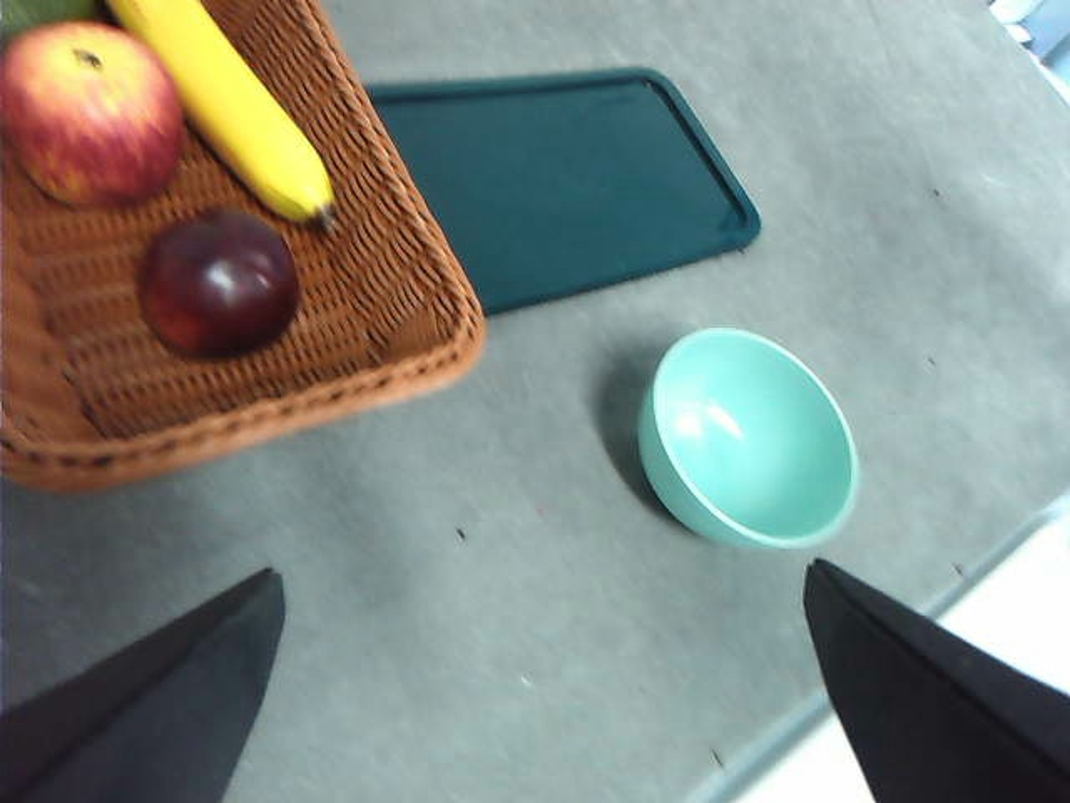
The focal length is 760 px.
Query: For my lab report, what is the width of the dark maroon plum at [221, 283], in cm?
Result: Approximately 6.3 cm.
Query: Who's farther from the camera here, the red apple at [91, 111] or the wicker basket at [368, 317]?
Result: The wicker basket.
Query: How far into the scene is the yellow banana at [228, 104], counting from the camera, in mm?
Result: Approximately 359 mm.
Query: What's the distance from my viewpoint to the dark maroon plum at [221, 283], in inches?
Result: Approximately 11.7 in.
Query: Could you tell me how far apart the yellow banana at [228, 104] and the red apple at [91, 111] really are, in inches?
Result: Approximately 2.7 in.
